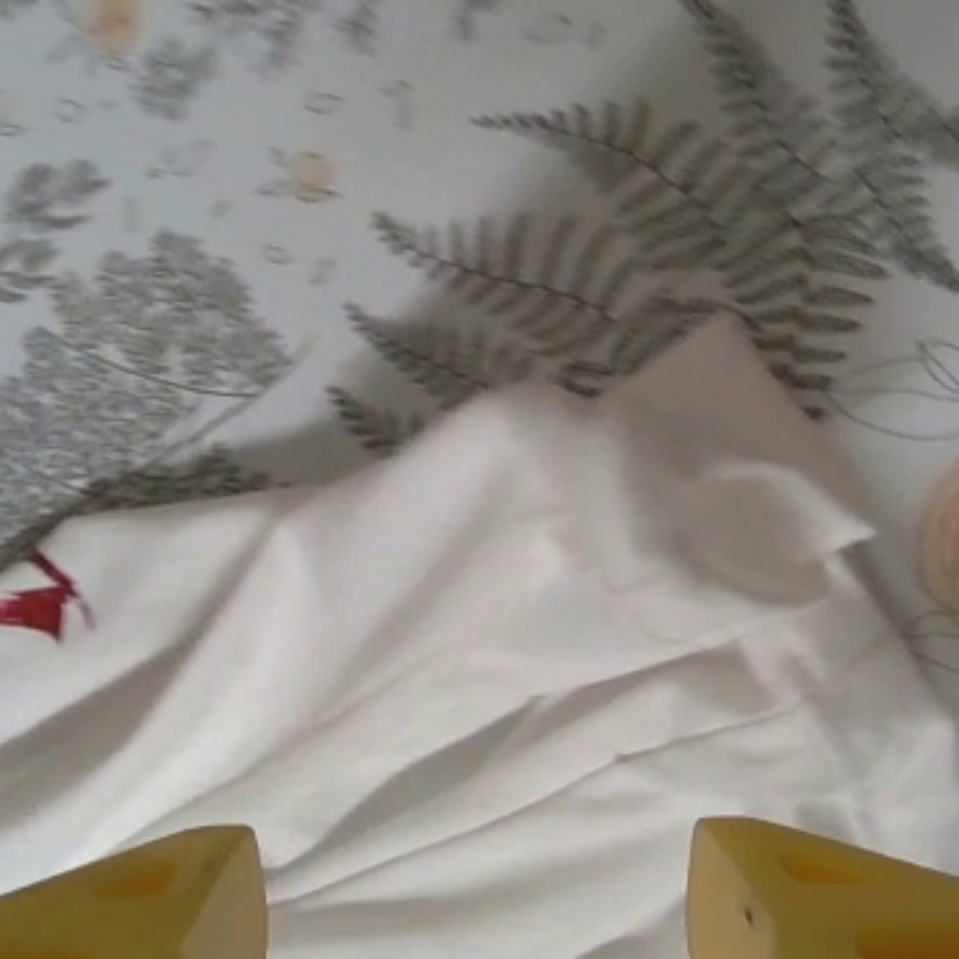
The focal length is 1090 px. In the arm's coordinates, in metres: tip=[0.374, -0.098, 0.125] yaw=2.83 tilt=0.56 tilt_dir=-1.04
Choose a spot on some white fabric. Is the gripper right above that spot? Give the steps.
White fabric: pixel (469, 669)
Where the gripper would land: (717, 630)
Offset right in the image ≈ -0.047 m
Offset up in the image ≈ -0.013 m
Image right, in the arm's axes = (cos(yaw), sin(yaw)) = (cos(2.83), sin(2.83)) = (-0.952, 0.307)
Image up, in the arm's axes = (-sin(yaw), cos(yaw)) = (-0.307, -0.952)
Move = offset right × image right + offset up × image up = -0.047 × (-0.952, 0.307) + (-0.013) × (-0.307, -0.952) = (0.049, -0.002) m
Goal = tip + move = (0.374, -0.098) + (0.049, -0.002) = (0.423, -0.100) m
Distance to move = √(0.049² + (-0.002)²) = 0.049 m
Lined up (within 0.02 m)? 0.049 ≥ 0.02, so no
